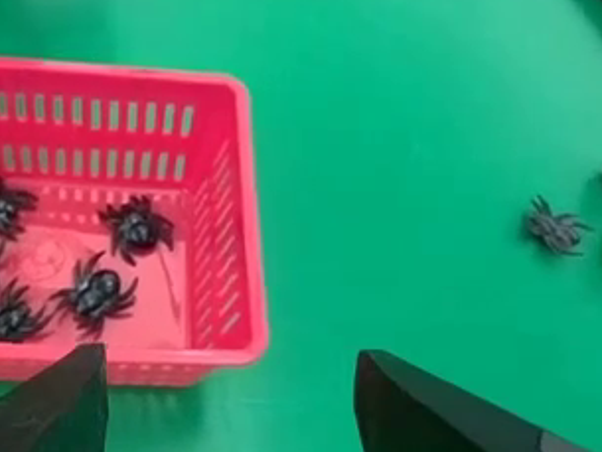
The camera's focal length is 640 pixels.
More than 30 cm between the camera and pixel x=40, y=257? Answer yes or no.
No.
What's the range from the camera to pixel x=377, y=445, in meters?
0.097 m.
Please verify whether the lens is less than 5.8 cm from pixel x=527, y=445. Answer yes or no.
No.
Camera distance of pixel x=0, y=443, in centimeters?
6.3 cm.
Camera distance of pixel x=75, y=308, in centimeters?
23.2 cm.
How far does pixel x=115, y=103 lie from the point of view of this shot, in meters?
0.239 m.
